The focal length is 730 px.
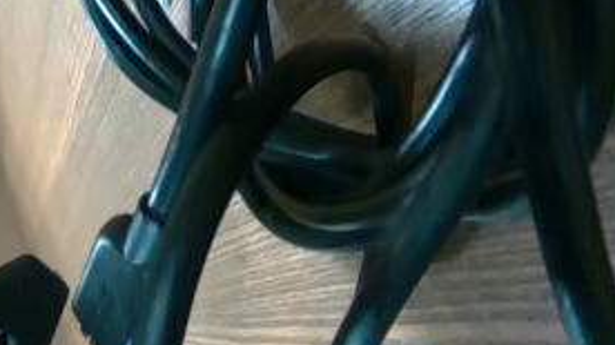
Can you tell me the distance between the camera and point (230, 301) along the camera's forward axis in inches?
10.79

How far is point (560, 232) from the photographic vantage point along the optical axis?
8.8 cm

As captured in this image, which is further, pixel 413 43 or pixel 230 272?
pixel 230 272

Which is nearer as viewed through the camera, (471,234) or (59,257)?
(471,234)

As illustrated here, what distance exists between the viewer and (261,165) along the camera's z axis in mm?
141

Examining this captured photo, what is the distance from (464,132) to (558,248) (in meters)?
0.017

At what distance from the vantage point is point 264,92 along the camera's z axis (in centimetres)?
10.2

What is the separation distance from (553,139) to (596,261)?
0.016m

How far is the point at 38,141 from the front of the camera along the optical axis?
0.543 m

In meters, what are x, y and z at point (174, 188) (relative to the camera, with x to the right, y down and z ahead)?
(-0.017, 0.002, 0.091)

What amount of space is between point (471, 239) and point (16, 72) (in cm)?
45.7

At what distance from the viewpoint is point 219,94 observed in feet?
0.305

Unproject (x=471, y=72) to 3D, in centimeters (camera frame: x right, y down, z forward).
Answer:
(2.0, -1.3, 9.7)

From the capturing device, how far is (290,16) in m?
0.164

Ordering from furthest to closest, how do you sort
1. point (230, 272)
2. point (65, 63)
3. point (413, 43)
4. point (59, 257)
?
1. point (59, 257)
2. point (65, 63)
3. point (230, 272)
4. point (413, 43)

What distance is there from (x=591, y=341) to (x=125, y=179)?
275 mm

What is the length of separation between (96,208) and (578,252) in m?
0.370

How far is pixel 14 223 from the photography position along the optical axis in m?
0.928

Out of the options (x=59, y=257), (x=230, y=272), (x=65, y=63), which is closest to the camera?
(x=230, y=272)

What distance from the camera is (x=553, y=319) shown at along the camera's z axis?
13.2 cm

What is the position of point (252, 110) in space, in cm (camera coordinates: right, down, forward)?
(-0.8, -0.8, 9.9)
